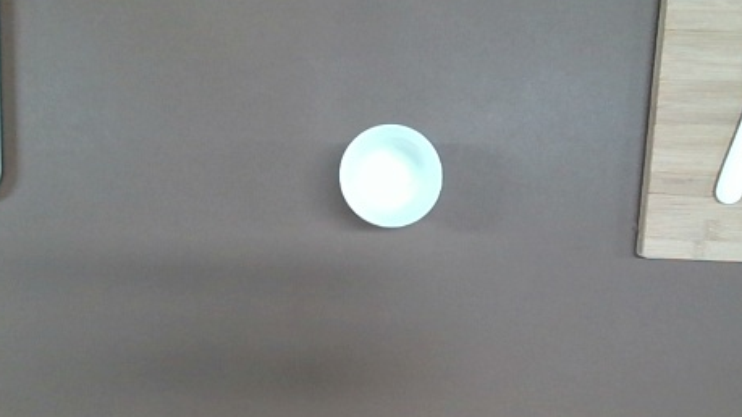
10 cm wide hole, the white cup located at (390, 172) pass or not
Yep

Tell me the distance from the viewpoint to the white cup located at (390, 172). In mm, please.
~477 mm

